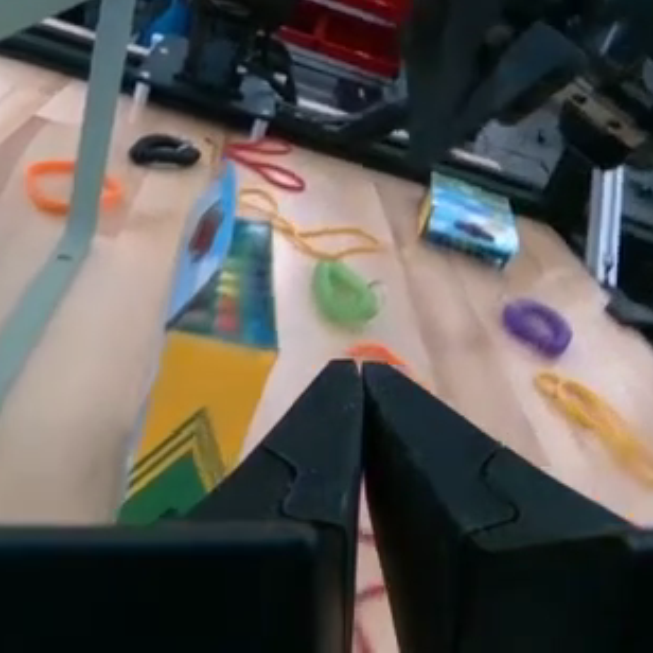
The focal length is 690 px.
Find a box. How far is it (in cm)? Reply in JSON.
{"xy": [467, 221], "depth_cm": 53.1}
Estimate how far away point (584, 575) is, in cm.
3.9
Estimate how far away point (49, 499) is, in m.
0.225
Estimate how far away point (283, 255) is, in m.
0.438
